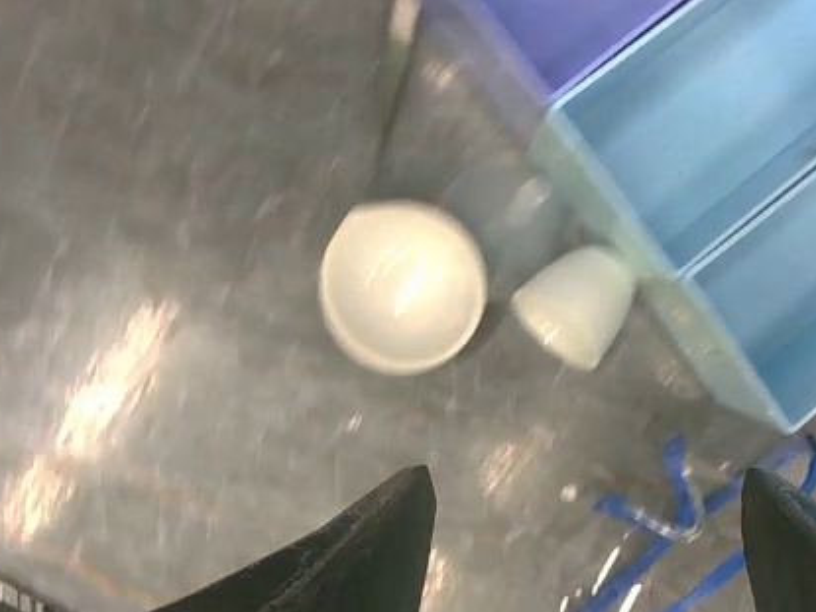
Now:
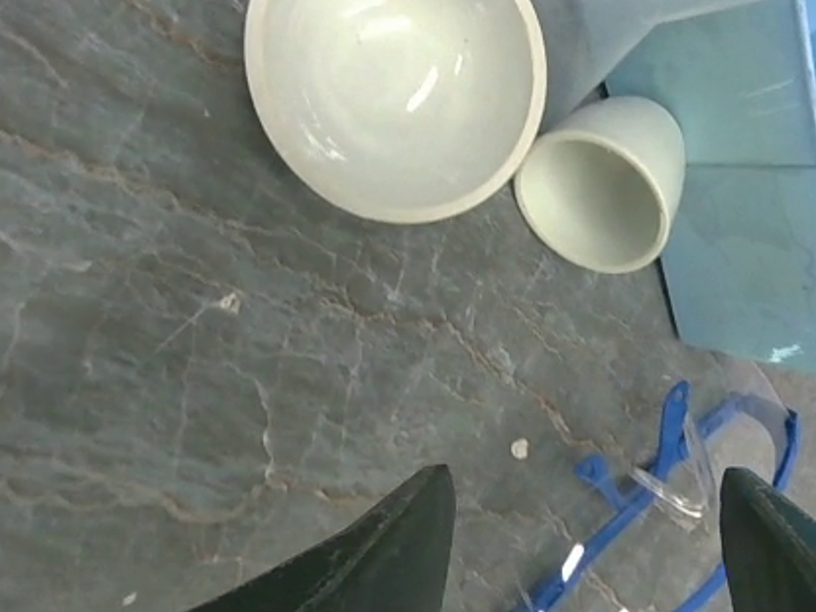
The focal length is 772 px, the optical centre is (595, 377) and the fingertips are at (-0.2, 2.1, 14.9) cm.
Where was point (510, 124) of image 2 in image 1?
[472, 300]
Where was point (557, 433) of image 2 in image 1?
[601, 480]
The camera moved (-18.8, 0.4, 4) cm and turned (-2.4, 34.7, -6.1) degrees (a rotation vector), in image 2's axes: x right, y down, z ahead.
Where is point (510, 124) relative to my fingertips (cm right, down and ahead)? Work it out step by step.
Same point in image 1: (472, 300)
Lens distortion: small
Corrected for the turn = (472, 300) rotated by (2.4, -34.7, 6.1) degrees = (-129, 183)
Parallax in x = -129 − 510 = -639 px
Pixels from centre = -129 − 595 = -724 px
Depth = (focal length × move right − pixels from centre × move ahead) / parallax = (772 × (-18.8) − (-724) × 4) / (-639) = (-14513.6 − (-2896)) / (-639) = -11617.6 / (-639) = 18.2 cm
Right of the camera = (x − centre x) × depth / focal length = (510 − 595) × 18.2 / 772 = -2.0 cm
Down from the camera = (y − centre y) × depth / focal length = (124 − 377) × 18.2 / 772 = -6.0 cm
From the fingertips = (right, down, depth) − fingertips = (-2.0, -6.0, 18.2) − (-0.2, 2.1, 14.9) = (-1.8, -8.1, 3.3) cm
Between the fingers? no
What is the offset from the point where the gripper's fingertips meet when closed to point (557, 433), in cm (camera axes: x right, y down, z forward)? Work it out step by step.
Same point in image 1: (601, 480)
Lens distortion: small
Corrected for the turn = (601, 480) rotated by (2.4, -34.7, 6.1) degrees = (59, 436)
Parallax in x = 59 − 557 = -498 px
Pixels from centre = 59 − 595 = -536 px
Depth = (focal length × move right − pixels from centre × move ahead) / parallax = (772 × (-18.8) − (-536) × 4) / (-498) = (-14513.6 − (-2144)) / (-498) = -12369.6 / (-498) = 24.8 cm
Right of the camera = (x − centre x) × depth / focal length = (557 − 595) × 24.8 / 772 = -1.2 cm
Down from the camera = (y − centre y) × depth / focal length = (433 − 377) × 24.8 / 772 = 1.8 cm
From the fingertips = (right, down, depth) − fingertips = (-1.2, 1.8, 24.8) − (-0.2, 2.1, 14.9) = (-1.0, -0.3, 9.9) cm
Between the fingers? no
